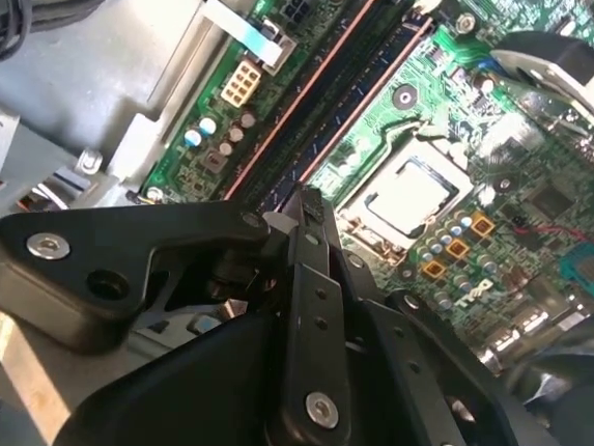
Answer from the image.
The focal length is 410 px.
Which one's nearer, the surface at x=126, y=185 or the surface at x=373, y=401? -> The surface at x=373, y=401.
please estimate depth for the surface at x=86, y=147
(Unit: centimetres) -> About 22.7cm.
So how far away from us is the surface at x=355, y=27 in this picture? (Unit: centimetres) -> About 15.7cm.
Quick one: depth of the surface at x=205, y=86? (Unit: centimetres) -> About 19.5cm.
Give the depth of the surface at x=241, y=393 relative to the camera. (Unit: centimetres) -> About 6.7cm.
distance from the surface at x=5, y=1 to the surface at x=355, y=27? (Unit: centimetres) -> About 16.1cm.
